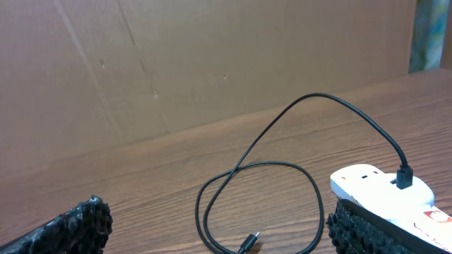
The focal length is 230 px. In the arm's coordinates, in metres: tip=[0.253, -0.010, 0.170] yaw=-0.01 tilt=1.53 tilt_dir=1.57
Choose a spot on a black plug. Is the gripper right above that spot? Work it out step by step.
Black plug: at (404, 182)
Spot straight below the gripper: below the image
Offset right in the image ≈ 0.156 m
Offset up in the image ≈ 0.112 m
Image right, in the arm's axes = (cos(yaw), sin(yaw)) = (cos(-0.01), sin(-0.01)) = (1.000, -0.010)
Image up, in the arm's axes = (-sin(yaw), cos(yaw)) = (0.010, 1.000)
Move = offset right × image right + offset up × image up = 0.156 × (1.000, -0.010) + 0.112 × (0.010, 1.000) = (0.157, 0.110) m
New position = tip + move = (0.253, -0.010) + (0.157, 0.110) = (0.410, 0.100) m
Distance to move = √(0.157² + 0.110²) = 0.192 m
Lined up (within 0.02 m)? 0.192 ≥ 0.02, so no
